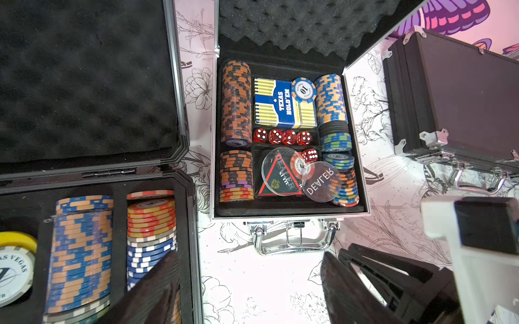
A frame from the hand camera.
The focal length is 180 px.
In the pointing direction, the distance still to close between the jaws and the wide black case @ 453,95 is 23.2 centimeters.
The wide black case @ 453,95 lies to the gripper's right.
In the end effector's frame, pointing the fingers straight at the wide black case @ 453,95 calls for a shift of 31.5 centimeters to the right and 4.3 centimeters up.
